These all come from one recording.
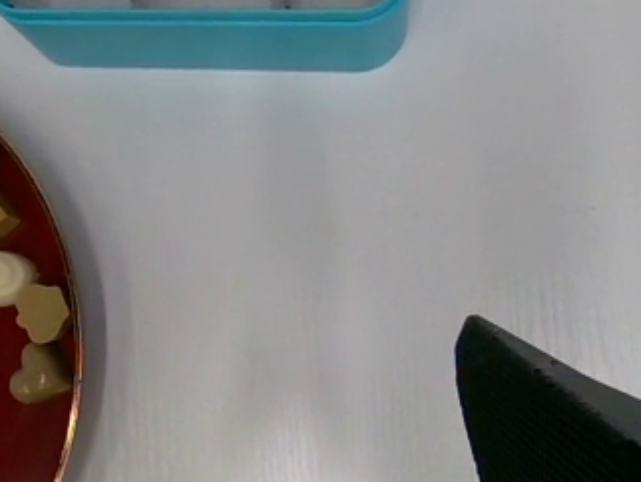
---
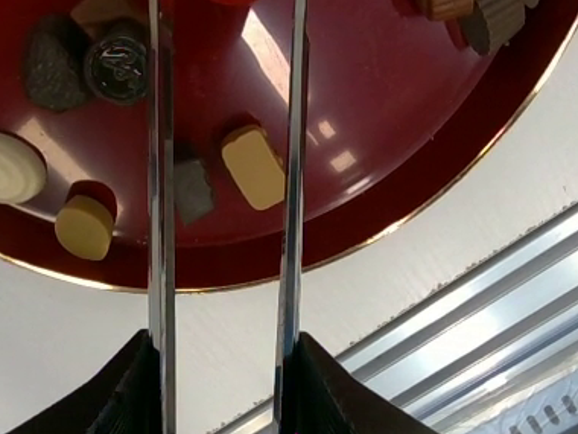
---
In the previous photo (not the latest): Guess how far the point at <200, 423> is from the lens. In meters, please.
0.346 m
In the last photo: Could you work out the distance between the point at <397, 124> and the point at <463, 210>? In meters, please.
0.056 m
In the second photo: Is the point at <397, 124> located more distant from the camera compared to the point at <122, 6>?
Yes
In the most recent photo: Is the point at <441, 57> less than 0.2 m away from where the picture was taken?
No
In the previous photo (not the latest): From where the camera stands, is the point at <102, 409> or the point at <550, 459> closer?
The point at <550, 459>
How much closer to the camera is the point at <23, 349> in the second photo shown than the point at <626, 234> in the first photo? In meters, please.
0.072 m
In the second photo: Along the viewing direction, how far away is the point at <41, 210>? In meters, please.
0.245 m
